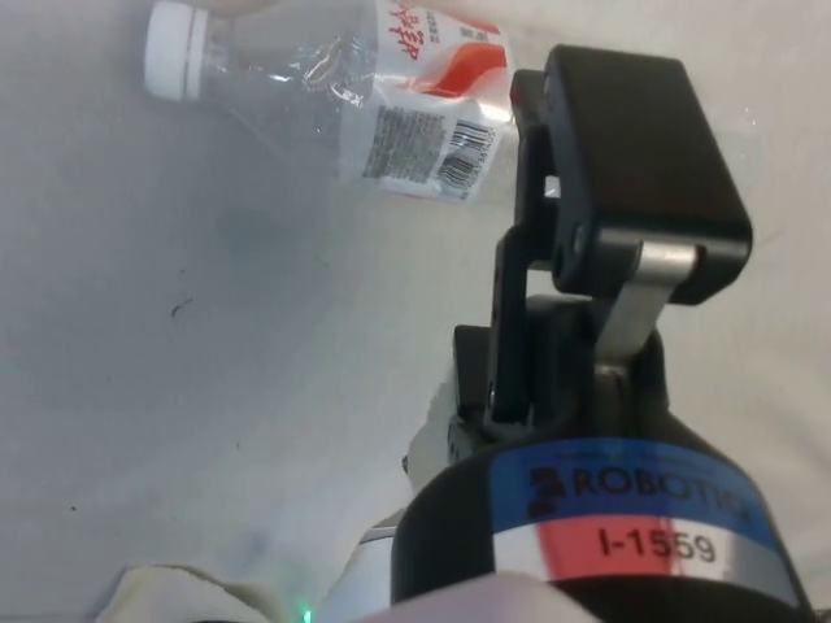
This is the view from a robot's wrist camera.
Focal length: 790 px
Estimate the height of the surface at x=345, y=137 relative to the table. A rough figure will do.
It's 61 mm up.

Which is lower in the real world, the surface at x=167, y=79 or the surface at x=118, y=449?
It's the surface at x=118, y=449.

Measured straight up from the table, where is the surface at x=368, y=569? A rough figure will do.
Its height is 37 mm.

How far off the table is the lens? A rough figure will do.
It's 294 mm up.

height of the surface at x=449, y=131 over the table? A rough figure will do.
Its height is 62 mm.

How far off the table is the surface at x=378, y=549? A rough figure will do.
Its height is 27 mm.

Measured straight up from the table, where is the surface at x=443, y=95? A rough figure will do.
It's 59 mm up.

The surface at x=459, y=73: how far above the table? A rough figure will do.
It's 53 mm up.

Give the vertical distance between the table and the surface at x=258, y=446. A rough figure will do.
Its height is 0 mm.

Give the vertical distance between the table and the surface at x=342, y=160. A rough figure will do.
Its height is 60 mm.

